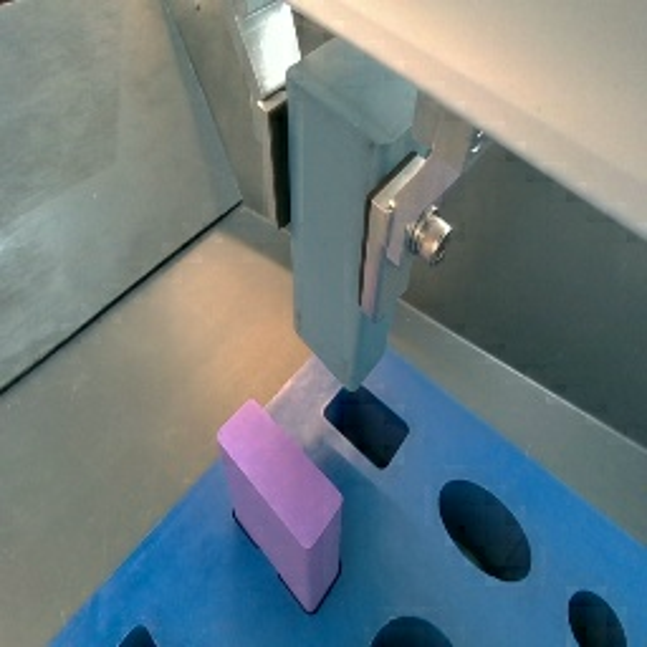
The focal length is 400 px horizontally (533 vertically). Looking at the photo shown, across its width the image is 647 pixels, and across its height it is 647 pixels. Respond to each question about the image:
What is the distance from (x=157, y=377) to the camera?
0.305m

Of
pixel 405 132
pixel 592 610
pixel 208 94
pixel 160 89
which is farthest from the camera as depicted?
pixel 208 94

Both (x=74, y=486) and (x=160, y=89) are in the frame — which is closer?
(x=74, y=486)

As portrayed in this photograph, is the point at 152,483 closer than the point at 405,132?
No

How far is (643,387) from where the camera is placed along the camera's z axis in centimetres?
26.4

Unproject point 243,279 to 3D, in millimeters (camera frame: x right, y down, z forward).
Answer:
(-68, -31, 369)

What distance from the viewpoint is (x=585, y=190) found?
63mm

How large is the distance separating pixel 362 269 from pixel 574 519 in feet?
0.500

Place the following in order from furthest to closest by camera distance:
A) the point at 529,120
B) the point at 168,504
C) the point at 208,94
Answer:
the point at 208,94, the point at 168,504, the point at 529,120

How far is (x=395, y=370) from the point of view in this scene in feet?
0.804

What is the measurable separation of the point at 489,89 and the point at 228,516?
0.178 m

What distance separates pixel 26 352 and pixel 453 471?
318 millimetres

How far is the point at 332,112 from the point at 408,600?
15.4 centimetres

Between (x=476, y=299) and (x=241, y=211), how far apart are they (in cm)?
25.4

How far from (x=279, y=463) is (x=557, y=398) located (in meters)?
0.243

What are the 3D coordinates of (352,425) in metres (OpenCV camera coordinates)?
(0.024, 0.050, 0.258)

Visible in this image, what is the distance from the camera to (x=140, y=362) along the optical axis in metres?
0.314

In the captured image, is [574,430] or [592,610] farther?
[574,430]

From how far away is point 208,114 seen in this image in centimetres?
42.6

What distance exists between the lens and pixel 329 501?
0.472 ft

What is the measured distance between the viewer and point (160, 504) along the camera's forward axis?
250 mm

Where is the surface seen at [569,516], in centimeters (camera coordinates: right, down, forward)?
(12.6, 7.2, 19.4)

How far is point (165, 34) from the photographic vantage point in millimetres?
409
